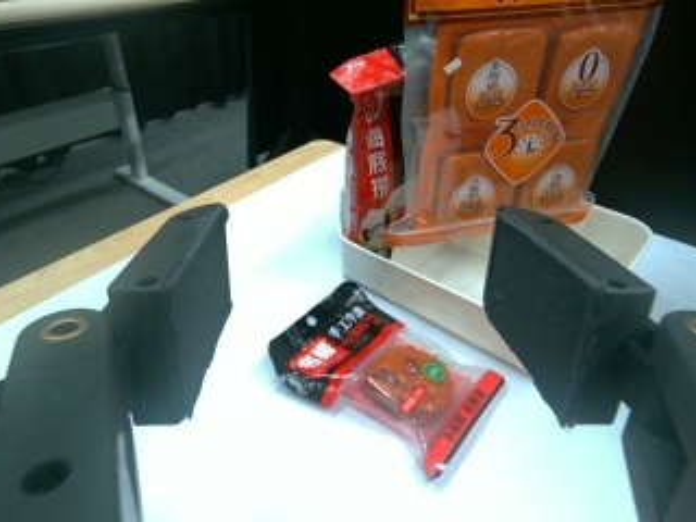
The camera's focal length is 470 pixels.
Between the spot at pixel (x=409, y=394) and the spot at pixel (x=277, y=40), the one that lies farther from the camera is the spot at pixel (x=277, y=40).
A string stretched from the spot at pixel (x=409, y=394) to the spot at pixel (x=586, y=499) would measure 12.4 centimeters.
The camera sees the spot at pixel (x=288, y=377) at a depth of 34.2 centimeters.
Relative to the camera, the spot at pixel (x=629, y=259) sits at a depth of 38.8 centimeters.
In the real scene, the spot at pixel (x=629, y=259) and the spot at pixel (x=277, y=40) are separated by 134.9 centimeters, point to point.
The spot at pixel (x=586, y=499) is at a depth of 29.8 centimeters.
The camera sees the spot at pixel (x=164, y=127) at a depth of 243.4 centimeters.
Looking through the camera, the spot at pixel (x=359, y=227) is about 41.4 centimeters away.
